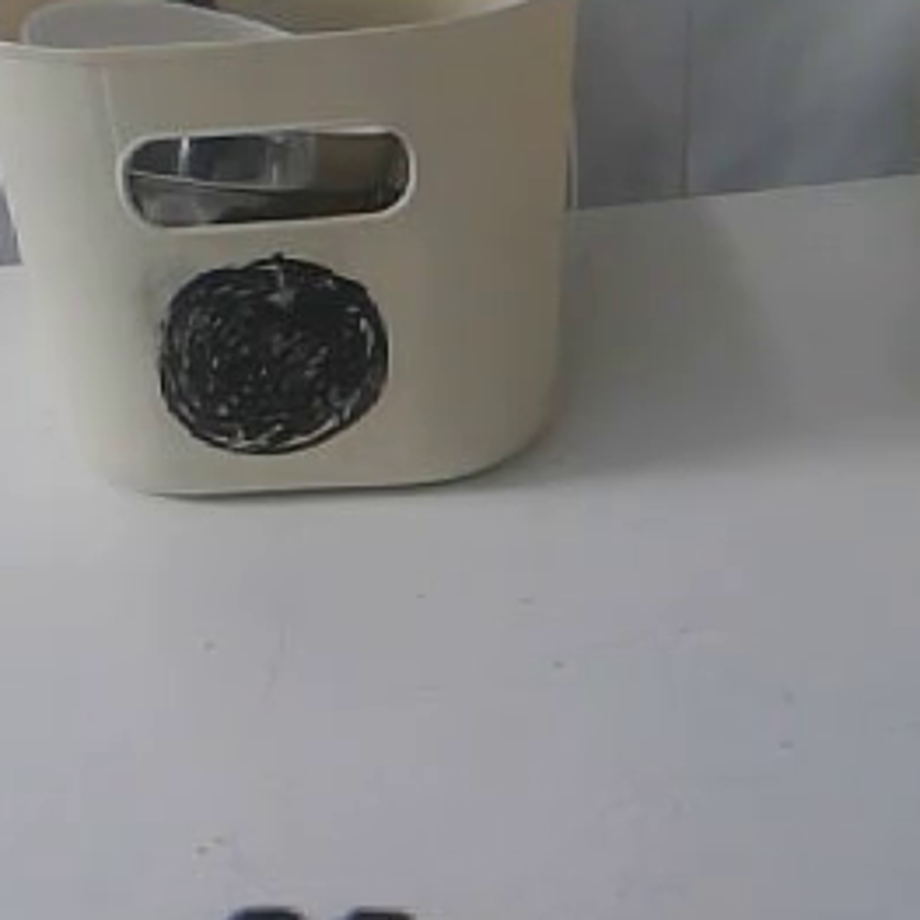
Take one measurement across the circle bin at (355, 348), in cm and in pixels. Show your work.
True span ≈ 15.8 cm
Edge pixels: (4, 187), (570, 152)
Span in pixels = √((570 - 4)² + (187 - 152)²) = 567 px
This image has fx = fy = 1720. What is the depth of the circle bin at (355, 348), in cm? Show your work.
Depth = focal length · true span / span in pixels = 1720 · 15.8 / 567 = 47.9 cm
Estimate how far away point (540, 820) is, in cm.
39.2
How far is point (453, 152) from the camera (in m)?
0.46
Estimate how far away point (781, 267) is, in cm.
64.5
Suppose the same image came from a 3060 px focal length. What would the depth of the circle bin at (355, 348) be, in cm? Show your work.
Depth = focal length · true span / span in pixels = 3060 · 15.8 / 567 = 85.3 cm
